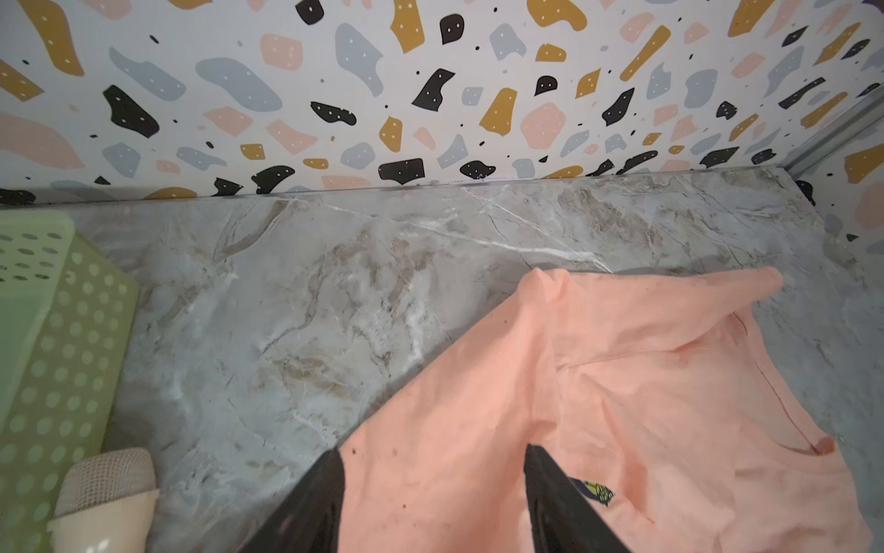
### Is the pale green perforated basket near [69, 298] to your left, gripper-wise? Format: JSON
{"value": true}

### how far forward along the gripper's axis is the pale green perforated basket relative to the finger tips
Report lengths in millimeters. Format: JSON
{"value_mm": 127}

